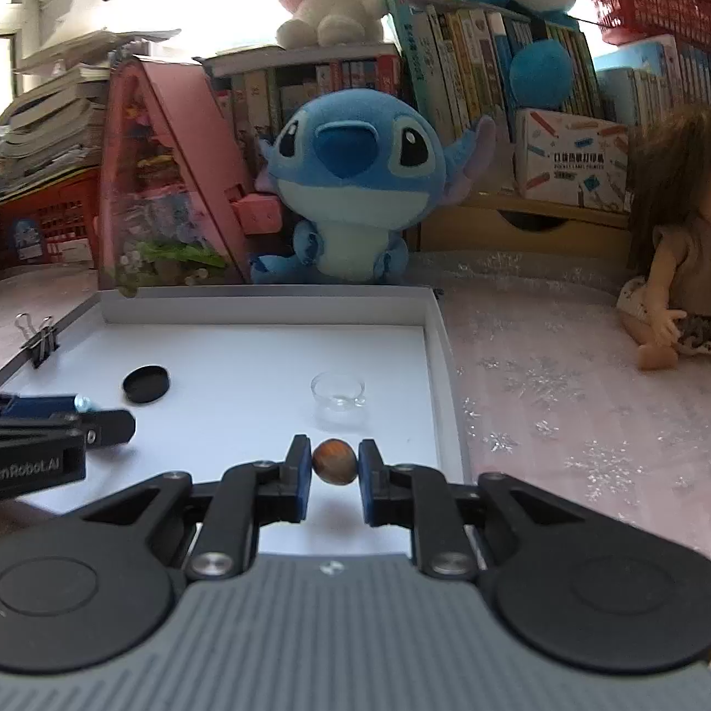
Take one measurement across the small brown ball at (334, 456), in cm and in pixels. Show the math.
Real size ≈ 1.6 cm
Edge pixels: (334, 438), (334, 484)
Size in pixels = 484 − 438 = 46 px
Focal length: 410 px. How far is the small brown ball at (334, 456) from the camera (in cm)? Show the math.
Depth = focal length × real size ÷ size in pixels = 410 × 1.6 ÷ 46 = 14.3 cm
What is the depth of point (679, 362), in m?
0.255
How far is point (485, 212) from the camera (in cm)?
37.6
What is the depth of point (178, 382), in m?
0.267
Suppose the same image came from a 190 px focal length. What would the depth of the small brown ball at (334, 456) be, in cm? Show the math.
Depth = focal length × real size ÷ size in pixels = 190 × 1.6 ÷ 46 = 6.6 cm
